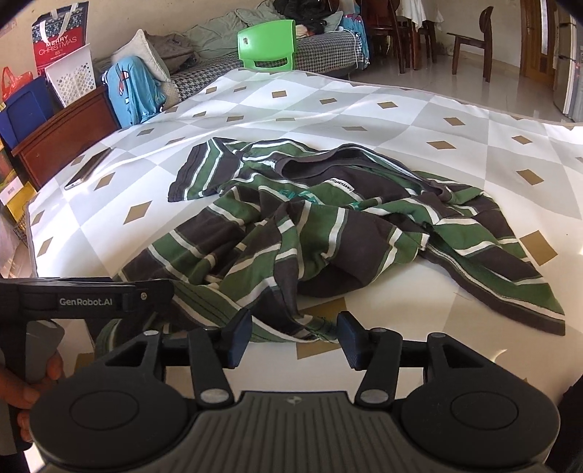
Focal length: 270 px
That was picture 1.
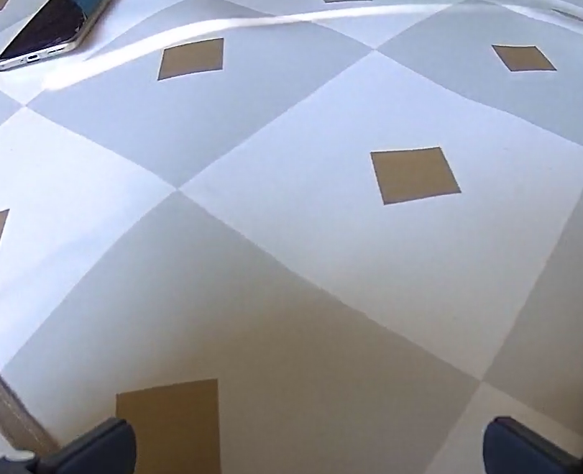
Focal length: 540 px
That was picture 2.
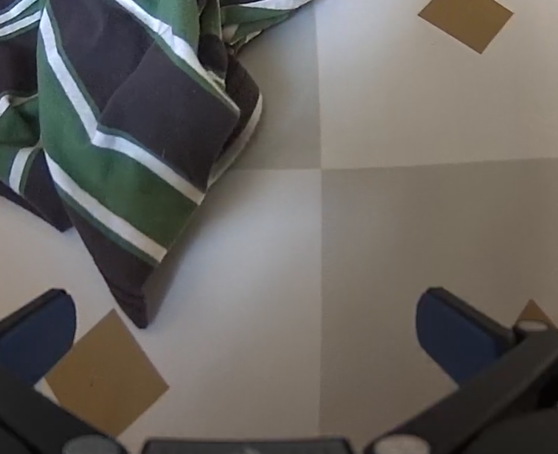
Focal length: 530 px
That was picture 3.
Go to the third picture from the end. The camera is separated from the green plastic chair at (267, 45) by 842 mm.
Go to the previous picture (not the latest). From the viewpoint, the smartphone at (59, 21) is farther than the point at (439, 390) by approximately 217 mm.
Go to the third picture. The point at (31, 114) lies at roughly 226 mm from the camera.
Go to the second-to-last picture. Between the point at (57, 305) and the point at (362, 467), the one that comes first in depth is the point at (362, 467).
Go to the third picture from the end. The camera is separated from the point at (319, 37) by 1309 mm.
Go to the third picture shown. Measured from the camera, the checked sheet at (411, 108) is 234 mm away.
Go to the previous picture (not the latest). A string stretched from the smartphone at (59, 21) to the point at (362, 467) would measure 437 mm.
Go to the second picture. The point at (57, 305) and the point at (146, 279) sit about 47 mm from each other.
